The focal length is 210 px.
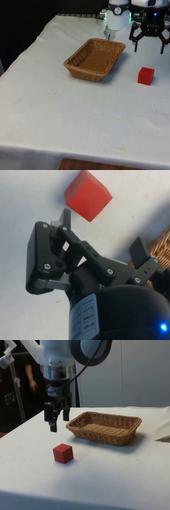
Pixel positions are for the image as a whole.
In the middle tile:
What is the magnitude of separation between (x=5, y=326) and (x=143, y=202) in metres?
0.415

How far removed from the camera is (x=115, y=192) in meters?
0.361

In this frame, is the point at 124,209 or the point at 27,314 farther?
the point at 27,314

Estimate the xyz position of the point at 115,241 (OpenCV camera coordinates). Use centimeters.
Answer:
(5.7, -2.6, 41.4)

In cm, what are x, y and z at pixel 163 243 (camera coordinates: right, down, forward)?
(12.7, -1.8, 35.9)

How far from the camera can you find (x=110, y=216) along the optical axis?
38.3 centimetres

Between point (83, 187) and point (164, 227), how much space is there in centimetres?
19.3

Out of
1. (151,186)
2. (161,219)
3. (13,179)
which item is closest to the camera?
(13,179)

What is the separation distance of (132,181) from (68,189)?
0.104 meters

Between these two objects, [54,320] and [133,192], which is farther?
[54,320]

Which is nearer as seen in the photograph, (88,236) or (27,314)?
(88,236)

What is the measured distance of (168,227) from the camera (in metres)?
0.404

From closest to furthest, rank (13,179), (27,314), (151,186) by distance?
(13,179), (151,186), (27,314)

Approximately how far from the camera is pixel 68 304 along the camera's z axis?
0.496 m

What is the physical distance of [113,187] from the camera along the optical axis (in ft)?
1.164

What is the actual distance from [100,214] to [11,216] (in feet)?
0.498

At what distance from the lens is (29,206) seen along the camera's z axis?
35.6cm

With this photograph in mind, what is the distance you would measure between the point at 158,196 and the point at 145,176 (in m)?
0.044

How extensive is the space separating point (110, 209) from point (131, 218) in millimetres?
45

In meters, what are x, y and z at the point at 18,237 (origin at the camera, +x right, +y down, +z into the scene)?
(-0.119, -0.031, 0.386)

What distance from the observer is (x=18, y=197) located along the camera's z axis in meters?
0.345

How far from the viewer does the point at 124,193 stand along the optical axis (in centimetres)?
36.3

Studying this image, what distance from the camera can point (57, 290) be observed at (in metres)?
0.468
